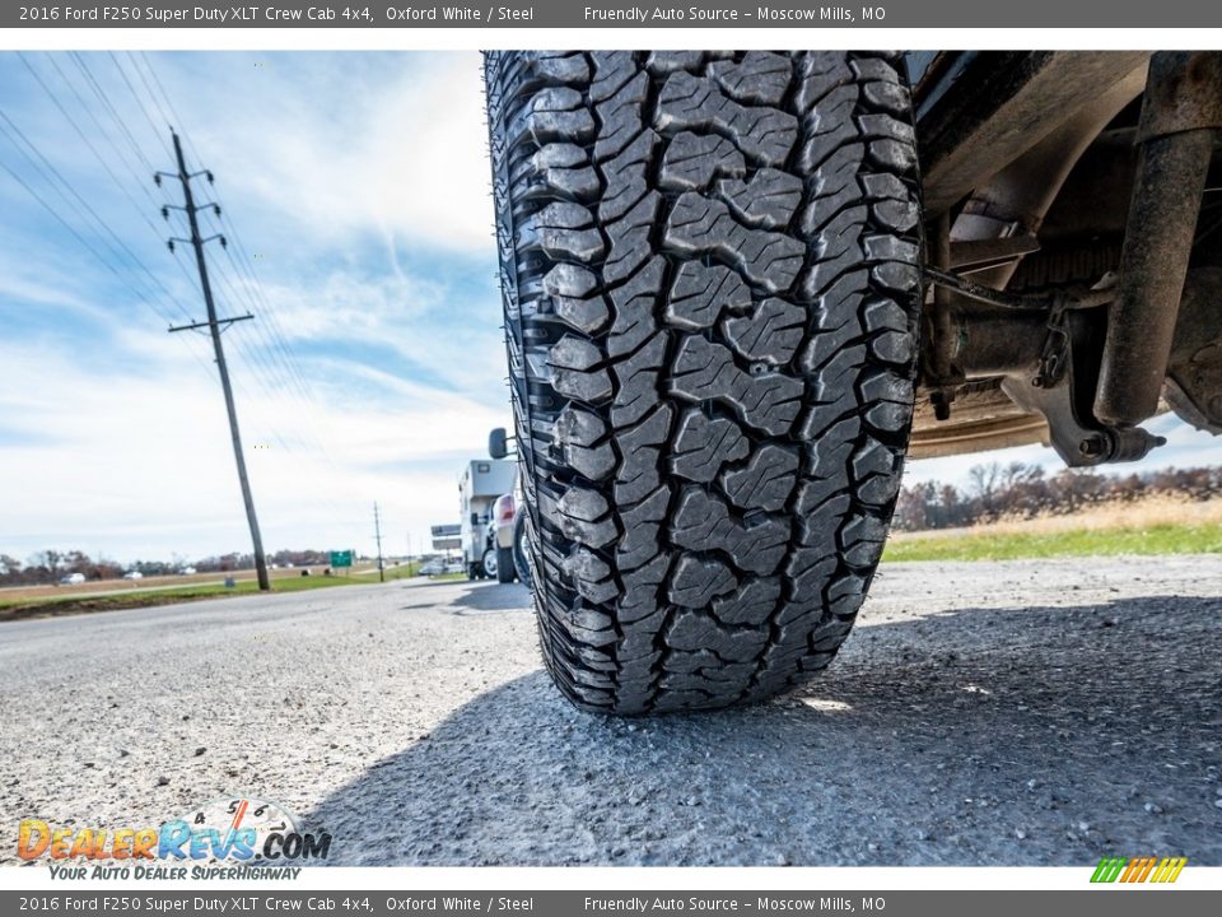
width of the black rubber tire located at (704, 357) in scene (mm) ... 280
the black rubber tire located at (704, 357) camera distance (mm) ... 547
